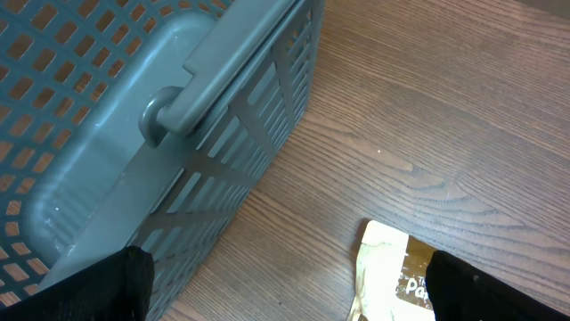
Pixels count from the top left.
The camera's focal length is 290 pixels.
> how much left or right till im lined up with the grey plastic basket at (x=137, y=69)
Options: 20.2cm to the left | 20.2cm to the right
20.2cm to the left
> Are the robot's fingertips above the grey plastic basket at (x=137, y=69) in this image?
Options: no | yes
no
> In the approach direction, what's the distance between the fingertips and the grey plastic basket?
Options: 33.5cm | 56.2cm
33.5cm
